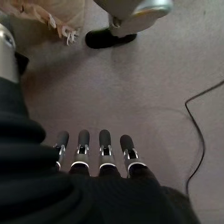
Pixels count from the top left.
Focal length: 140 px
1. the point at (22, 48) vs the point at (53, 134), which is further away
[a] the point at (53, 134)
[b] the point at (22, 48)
[a] the point at (53, 134)
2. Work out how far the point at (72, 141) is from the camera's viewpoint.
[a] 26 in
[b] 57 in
[a] 26 in
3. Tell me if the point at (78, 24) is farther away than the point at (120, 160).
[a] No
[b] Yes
[a] No
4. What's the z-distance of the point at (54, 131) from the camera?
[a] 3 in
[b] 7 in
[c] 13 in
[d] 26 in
[d] 26 in
